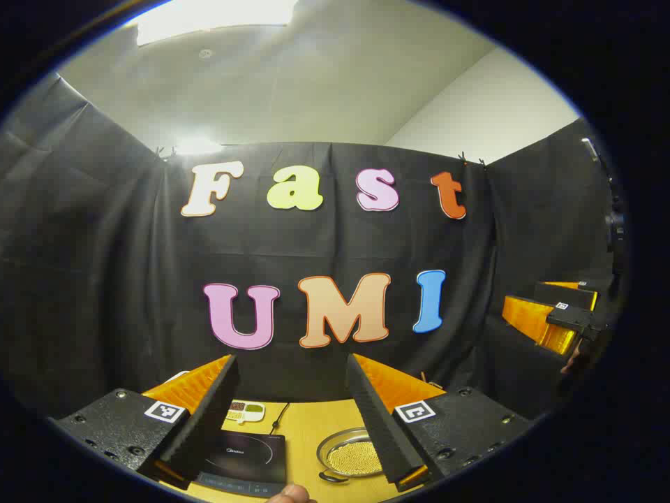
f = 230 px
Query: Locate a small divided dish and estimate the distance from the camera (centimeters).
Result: (245, 411), 59.0 cm
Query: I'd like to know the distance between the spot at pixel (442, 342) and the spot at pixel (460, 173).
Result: 93.0 cm
